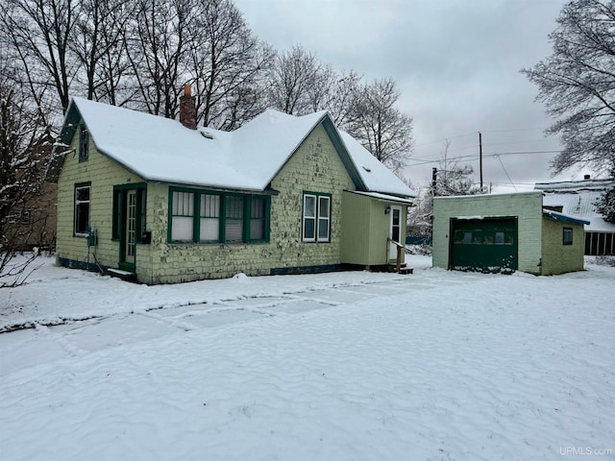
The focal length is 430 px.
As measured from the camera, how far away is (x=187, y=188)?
39.2ft

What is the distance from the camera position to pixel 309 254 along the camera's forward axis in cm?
1543

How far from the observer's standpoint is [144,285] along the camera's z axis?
11.0 m

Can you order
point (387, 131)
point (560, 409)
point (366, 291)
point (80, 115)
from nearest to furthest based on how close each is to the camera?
1. point (560, 409)
2. point (366, 291)
3. point (80, 115)
4. point (387, 131)

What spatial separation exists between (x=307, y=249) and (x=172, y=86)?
626 inches

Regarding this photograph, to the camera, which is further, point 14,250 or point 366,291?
point 366,291

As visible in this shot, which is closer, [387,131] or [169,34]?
[169,34]

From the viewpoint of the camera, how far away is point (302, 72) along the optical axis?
3147 cm

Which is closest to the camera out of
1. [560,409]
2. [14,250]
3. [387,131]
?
[560,409]

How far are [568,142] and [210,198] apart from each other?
15688 mm

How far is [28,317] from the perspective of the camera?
293 inches

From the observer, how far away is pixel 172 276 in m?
11.6

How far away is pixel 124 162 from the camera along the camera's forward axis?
1117 cm

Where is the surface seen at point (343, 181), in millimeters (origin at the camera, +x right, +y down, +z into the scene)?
(1405, -1930, 16703)

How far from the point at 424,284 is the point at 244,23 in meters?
21.0

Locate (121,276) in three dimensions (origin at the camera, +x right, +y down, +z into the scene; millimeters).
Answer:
(-5237, 1285, 12062)

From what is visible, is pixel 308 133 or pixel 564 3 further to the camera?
pixel 564 3

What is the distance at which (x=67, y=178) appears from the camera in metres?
15.2

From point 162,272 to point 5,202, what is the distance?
4.78 m

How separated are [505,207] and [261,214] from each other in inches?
389

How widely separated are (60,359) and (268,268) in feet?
29.6

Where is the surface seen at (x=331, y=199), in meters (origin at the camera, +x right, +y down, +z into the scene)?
(0.89, -1.18, 16.19)

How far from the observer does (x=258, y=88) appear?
2833 centimetres
